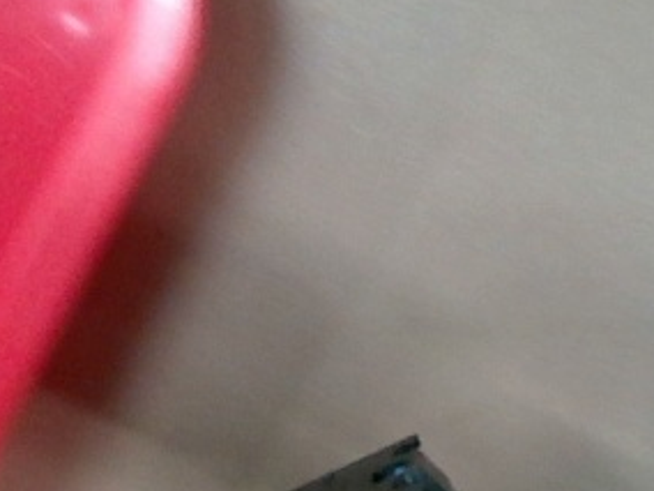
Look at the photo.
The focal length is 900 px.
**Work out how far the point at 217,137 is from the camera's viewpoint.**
The camera is 212mm from the point at 217,137.

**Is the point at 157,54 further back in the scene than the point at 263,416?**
No.

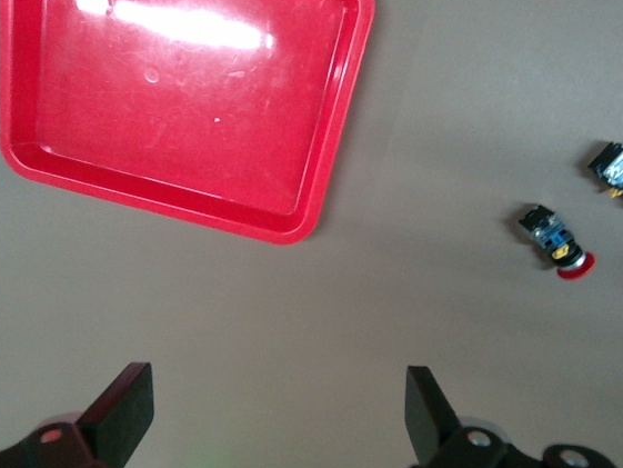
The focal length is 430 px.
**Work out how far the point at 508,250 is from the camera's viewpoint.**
The camera is 473mm from the point at 508,250.

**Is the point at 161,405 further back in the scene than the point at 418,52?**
Yes.

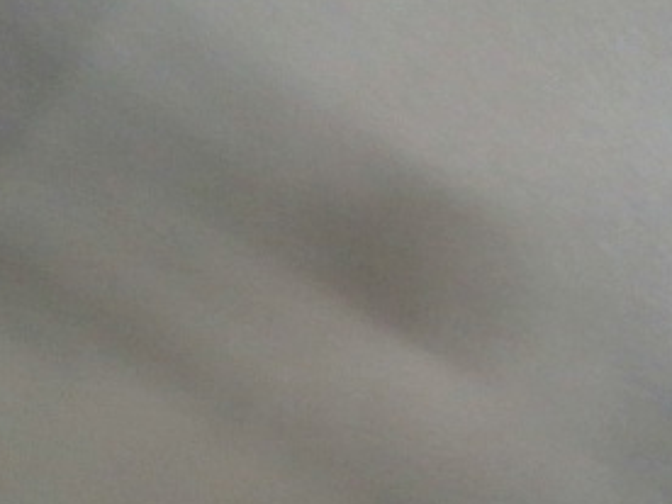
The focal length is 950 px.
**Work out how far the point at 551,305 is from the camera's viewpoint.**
The camera is 224mm from the point at 551,305.

